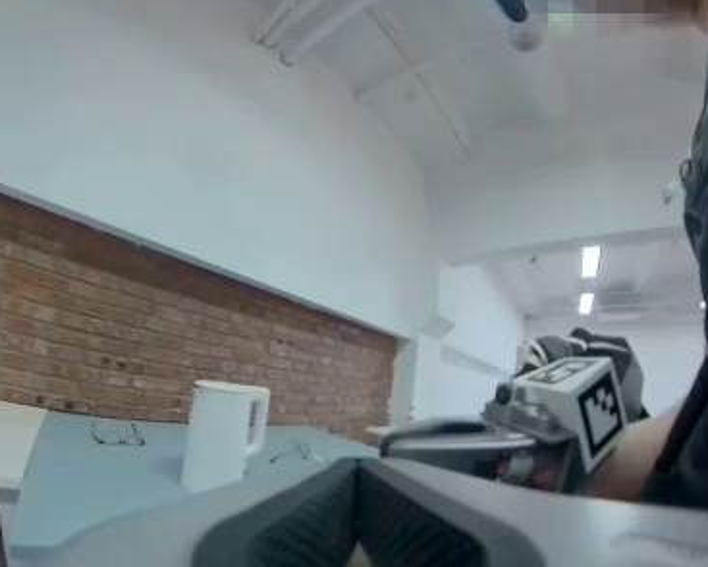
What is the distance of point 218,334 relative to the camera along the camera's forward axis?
116.5 centimetres

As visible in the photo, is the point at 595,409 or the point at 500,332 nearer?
the point at 595,409

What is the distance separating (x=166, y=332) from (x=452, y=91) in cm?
238.6

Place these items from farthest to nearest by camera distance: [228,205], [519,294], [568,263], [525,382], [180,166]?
[519,294] → [568,263] → [228,205] → [180,166] → [525,382]

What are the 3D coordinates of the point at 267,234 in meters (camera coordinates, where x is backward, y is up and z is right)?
(-1.291, 0.228, -0.391)

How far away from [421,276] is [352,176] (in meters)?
0.948

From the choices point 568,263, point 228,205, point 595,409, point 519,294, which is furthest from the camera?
point 519,294

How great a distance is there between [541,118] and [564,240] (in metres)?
1.056

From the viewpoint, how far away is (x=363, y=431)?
5.986ft

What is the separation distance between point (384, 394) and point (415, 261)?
1.075 meters

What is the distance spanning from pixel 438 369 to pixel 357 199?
4.901 ft

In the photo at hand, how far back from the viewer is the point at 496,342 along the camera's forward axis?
158.69 inches

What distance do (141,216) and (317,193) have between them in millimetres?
917

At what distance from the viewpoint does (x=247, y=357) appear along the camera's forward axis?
4.128ft

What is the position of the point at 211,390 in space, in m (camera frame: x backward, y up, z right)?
(-0.547, -0.222, -0.301)

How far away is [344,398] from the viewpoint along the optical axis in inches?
67.68

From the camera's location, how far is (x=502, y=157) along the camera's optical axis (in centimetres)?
221.5

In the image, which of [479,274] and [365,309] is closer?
[365,309]

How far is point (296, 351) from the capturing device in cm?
147.7

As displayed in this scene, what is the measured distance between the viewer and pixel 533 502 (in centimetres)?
6.1

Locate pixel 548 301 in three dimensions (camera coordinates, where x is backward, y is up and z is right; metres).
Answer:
(-4.987, -0.283, 3.677)

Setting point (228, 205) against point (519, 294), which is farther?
point (519, 294)

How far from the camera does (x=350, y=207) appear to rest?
5.842 feet
